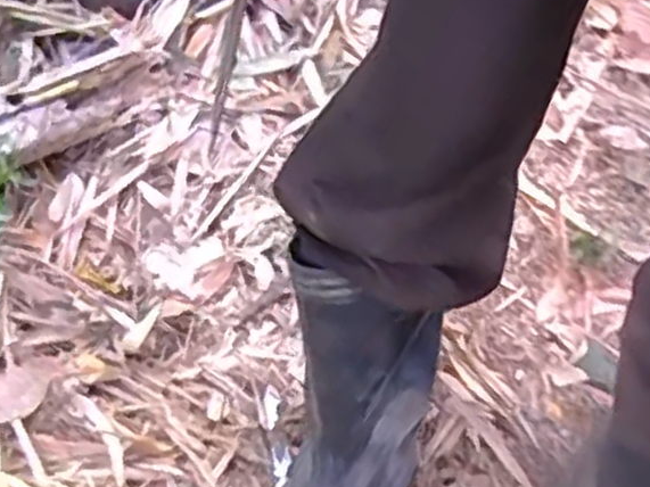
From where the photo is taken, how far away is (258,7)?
4.017ft

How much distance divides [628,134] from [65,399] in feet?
2.53

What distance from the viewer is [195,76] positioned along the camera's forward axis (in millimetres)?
1173

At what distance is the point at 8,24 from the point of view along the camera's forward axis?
46.40 inches

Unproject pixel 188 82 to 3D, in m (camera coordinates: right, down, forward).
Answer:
(-0.185, -0.219, 1.168)

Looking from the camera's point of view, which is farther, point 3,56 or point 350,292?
point 3,56

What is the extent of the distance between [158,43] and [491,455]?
67.7 centimetres

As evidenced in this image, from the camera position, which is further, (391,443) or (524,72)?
(391,443)

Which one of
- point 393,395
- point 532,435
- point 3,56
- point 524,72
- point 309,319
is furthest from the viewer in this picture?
point 3,56

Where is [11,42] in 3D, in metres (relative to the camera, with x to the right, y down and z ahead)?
(-0.436, -0.280, 1.192)

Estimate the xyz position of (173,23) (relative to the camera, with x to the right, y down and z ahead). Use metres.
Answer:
(-0.212, -0.308, 1.197)

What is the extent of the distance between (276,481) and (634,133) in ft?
2.12

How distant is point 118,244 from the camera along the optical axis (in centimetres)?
107.6

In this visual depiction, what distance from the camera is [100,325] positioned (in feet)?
3.32

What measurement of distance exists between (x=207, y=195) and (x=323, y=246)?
48.0 centimetres

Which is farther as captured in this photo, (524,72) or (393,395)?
(393,395)

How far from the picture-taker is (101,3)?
126.9 centimetres

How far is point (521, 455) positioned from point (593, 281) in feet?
0.75

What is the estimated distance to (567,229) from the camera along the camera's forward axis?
40.76 inches

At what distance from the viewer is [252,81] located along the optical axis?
1.19 m

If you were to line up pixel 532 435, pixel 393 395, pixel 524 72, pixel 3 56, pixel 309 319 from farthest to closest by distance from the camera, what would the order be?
pixel 3 56 > pixel 532 435 > pixel 393 395 > pixel 309 319 > pixel 524 72

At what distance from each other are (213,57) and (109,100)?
16.9 cm

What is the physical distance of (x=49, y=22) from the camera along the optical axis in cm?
122.5
